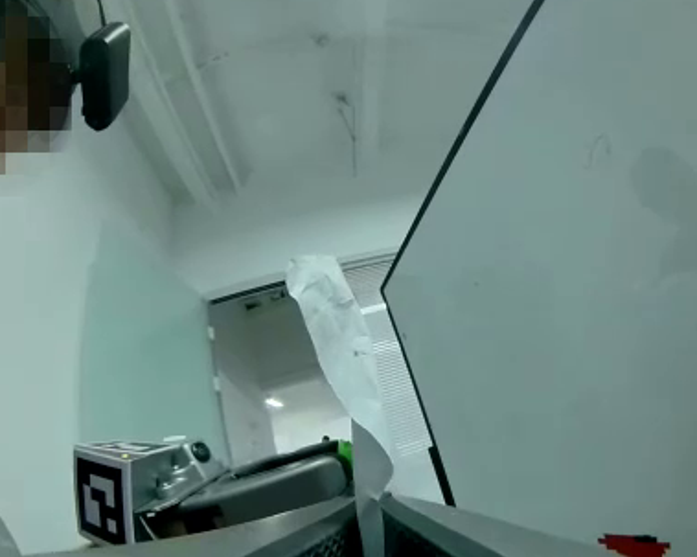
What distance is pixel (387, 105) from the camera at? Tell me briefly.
Looks like 233.9 cm.
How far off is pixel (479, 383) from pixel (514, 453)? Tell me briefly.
Straight line: 15.5 cm.
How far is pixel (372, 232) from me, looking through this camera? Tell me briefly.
Approximately 201.9 cm.
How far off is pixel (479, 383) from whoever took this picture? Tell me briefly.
Approximately 49.2 cm.
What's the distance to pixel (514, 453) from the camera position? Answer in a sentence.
Pixel (514, 453) sits about 38.4 cm away.
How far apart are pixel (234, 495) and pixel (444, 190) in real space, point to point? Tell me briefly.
62.0 cm
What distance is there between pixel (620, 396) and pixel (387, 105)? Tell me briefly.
Somewhere around 267.6 cm.
